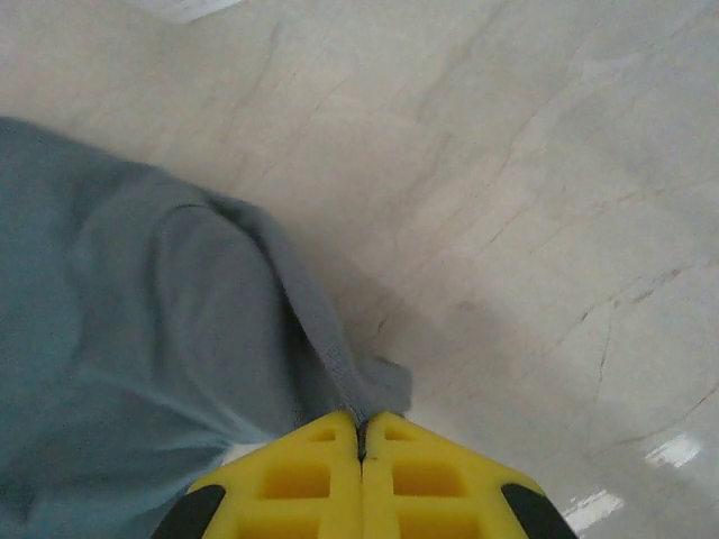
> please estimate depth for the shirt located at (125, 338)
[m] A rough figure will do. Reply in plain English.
Looking through the camera, the shirt located at (125, 338) is about 0.29 m away.
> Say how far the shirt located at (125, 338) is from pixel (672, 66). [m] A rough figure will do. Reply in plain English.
Between the shirt located at (125, 338) and pixel (672, 66), the distance is 0.37 m.
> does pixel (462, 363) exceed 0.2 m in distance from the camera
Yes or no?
Yes
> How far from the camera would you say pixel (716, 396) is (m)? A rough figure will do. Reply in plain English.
In this image, the depth of pixel (716, 396) is roughly 0.22 m.
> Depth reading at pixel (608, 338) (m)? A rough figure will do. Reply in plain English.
The photo places pixel (608, 338) at a depth of 0.24 m.
